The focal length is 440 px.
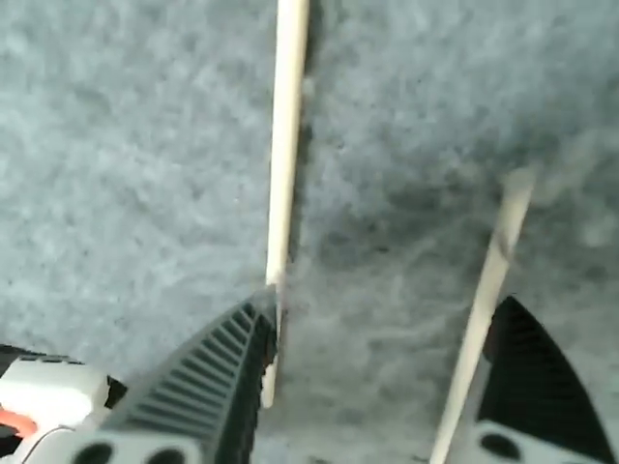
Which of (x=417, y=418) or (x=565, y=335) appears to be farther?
(x=417, y=418)

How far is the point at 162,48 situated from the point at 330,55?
38 mm

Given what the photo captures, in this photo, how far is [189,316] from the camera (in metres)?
0.161

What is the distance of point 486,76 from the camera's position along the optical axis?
0.288ft

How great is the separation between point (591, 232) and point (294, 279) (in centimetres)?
8.1

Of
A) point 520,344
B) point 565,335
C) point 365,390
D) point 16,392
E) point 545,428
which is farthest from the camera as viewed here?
point 16,392

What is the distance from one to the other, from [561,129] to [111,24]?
9.9 cm

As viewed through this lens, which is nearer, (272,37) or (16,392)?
(272,37)

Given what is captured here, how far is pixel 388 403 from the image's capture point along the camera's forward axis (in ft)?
0.566

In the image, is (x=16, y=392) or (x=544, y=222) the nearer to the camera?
(x=544, y=222)

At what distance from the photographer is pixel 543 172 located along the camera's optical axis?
0.098m

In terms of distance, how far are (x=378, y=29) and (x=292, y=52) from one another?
17mm

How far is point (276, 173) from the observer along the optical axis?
0.353 ft

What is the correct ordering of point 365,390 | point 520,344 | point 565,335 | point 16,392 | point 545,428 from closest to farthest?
point 545,428 → point 520,344 → point 565,335 → point 365,390 → point 16,392

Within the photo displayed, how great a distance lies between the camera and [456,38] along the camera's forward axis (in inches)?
3.32

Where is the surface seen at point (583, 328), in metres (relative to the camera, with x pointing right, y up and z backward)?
(0.079, -0.027, -0.126)

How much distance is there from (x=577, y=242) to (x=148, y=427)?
105 mm

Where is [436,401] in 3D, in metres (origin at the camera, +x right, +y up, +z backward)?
(0.048, -0.063, -0.165)

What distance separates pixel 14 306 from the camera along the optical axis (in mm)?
178

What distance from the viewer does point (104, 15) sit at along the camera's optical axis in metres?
0.095

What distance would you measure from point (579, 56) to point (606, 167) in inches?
1.05

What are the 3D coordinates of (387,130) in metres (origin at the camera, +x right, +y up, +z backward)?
(0.018, 0.023, -0.099)

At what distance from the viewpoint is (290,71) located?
89 mm
